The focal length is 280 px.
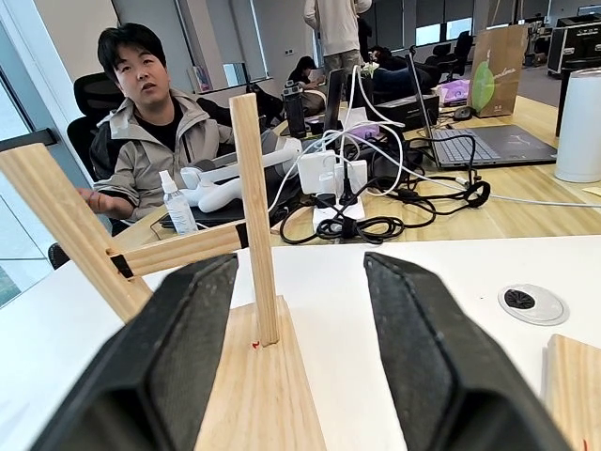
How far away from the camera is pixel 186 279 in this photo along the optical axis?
0.238 feet

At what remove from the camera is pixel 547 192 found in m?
0.484

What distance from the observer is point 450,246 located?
393 millimetres

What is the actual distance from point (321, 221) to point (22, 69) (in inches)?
63.55

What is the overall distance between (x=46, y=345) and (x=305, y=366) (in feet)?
1.133

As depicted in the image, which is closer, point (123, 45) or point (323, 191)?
point (323, 191)

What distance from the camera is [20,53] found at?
115.5 centimetres

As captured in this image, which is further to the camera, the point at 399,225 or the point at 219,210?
the point at 219,210

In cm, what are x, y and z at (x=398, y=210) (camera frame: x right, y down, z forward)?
(17.8, -5.7, 51.4)

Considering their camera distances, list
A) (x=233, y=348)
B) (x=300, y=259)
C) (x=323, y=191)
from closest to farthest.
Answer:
1. (x=233, y=348)
2. (x=300, y=259)
3. (x=323, y=191)

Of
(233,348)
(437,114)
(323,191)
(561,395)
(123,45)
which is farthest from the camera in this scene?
(437,114)

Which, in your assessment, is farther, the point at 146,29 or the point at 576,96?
the point at 146,29

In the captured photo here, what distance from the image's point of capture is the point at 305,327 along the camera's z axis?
1.032ft

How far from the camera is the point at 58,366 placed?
330 mm

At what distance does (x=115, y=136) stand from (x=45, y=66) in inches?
26.40

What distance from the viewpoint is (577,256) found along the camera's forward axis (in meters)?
0.333

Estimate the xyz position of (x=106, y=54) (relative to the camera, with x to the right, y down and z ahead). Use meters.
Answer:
(-0.563, -0.549, 0.826)

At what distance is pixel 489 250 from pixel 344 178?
25.1 cm

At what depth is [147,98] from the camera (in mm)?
902

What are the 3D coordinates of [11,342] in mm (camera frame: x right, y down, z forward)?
(-392, 136, 381)

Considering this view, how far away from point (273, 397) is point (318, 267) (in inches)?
8.17

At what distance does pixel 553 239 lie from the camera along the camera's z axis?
1.205 ft

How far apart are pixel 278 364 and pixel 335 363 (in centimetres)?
5.8
